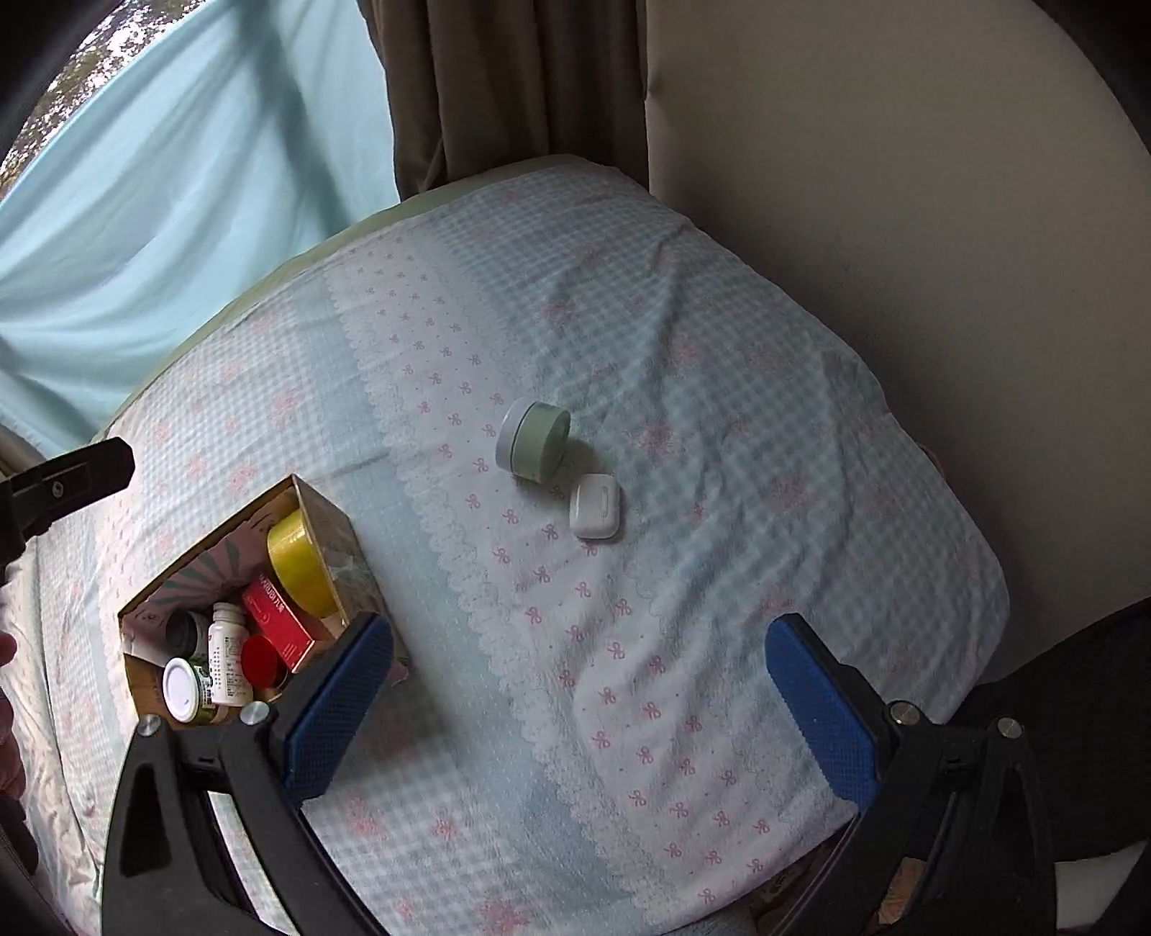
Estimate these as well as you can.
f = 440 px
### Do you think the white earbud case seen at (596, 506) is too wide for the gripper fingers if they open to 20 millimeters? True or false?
true

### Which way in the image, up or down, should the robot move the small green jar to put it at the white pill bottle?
down

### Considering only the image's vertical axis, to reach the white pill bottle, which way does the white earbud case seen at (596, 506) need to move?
down

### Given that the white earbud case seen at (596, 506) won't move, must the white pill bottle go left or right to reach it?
right

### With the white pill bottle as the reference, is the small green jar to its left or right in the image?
right

